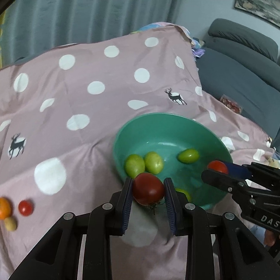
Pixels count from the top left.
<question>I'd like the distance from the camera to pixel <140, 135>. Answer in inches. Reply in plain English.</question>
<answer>The distance between the lens and pixel <140, 135> is 10.8 inches.</answer>
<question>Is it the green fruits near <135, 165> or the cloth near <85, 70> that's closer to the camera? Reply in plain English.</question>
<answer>When the green fruits near <135, 165> and the cloth near <85, 70> are compared by distance to the camera, the closer is the green fruits.</answer>
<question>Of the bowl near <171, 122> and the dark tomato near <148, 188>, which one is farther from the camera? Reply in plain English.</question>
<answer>Between the dark tomato near <148, 188> and the bowl near <171, 122>, the more distant from the lens is the bowl.</answer>
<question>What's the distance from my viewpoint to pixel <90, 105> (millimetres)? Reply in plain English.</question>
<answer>Pixel <90, 105> lies at roughly 402 millimetres from the camera.</answer>
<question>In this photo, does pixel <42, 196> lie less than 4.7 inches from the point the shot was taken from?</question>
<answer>nope</answer>
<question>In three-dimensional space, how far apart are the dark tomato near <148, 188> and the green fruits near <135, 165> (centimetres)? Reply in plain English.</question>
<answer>The dark tomato near <148, 188> and the green fruits near <135, 165> are 12.5 centimetres apart.</answer>
